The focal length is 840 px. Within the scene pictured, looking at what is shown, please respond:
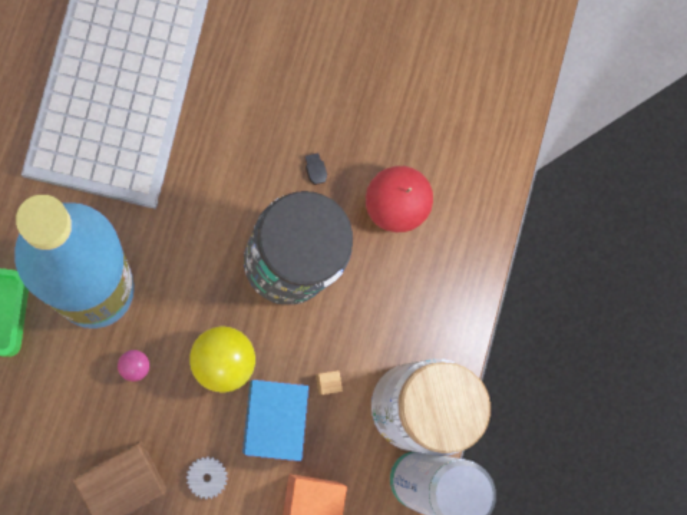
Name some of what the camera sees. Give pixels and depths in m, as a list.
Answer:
- cube [329, 382]: 0.774 m
- jar [430, 406]: 0.704 m

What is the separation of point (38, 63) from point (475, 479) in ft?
1.817

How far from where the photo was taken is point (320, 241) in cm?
68.6

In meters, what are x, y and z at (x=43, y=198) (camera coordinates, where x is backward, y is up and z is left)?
(-0.476, 0.035, 0.176)

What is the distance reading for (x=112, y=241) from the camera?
1.915ft

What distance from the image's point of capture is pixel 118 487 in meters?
0.675

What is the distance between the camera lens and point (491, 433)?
146.0 centimetres

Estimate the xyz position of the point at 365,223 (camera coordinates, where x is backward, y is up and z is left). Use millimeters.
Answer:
(-827, 33, -20)

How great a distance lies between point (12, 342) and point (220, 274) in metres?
0.202

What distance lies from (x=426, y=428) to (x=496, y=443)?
764 mm

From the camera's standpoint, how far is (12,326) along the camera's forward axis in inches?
29.19

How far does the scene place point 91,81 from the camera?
2.572 ft

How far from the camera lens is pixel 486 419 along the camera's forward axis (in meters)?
0.711

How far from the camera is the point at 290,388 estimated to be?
2.469 feet
